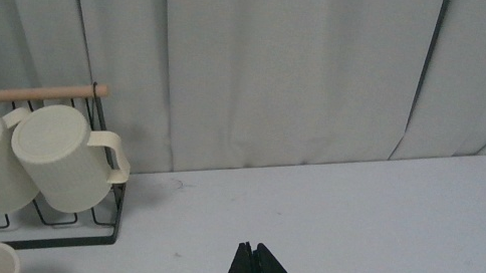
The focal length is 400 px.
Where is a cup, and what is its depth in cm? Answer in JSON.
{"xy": [58, 151], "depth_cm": 37.5}
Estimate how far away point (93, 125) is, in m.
0.467
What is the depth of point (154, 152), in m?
0.569
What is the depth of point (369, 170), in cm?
59.3
